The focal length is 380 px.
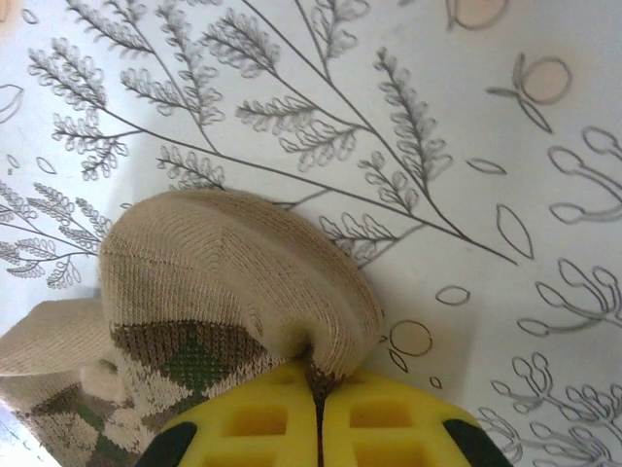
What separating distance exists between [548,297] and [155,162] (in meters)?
0.090

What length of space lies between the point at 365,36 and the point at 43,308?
11.1cm

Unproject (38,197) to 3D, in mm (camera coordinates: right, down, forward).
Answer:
(-81, -10, 110)

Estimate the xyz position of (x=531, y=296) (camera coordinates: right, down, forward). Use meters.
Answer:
(0.041, 0.012, 0.071)

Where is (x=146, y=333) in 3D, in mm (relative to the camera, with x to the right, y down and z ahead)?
(-41, 24, 92)

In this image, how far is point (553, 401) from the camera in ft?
0.249

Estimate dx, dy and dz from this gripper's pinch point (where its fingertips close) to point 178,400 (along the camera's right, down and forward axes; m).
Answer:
(-0.036, 0.007, 0.004)

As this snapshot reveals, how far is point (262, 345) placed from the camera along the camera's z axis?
89mm

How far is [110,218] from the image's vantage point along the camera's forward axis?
10.2 centimetres

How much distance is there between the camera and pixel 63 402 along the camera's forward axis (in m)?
0.120

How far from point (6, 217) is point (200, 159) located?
7.8 centimetres

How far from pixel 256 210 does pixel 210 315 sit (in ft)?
0.092

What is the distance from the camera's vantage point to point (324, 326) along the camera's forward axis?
0.249ft

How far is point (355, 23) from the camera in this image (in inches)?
2.68

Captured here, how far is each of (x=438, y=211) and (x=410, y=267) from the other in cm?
1.3

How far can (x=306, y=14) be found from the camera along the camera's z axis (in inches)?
2.76

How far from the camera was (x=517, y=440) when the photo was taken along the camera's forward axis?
8.1 centimetres

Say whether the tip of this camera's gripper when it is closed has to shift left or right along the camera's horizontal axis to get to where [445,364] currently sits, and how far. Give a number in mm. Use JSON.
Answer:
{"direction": "right", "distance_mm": 27}

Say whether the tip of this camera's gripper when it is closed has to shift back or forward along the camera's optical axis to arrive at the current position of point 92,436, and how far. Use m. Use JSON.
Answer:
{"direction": "forward", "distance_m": 0.030}

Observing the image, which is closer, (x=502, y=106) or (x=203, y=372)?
(x=502, y=106)

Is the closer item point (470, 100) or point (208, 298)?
point (470, 100)

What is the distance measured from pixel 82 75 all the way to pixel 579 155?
0.355ft

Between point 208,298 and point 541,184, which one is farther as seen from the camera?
point 208,298

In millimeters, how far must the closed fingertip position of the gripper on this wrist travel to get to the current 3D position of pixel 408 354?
24

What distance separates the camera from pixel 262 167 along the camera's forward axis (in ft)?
0.271
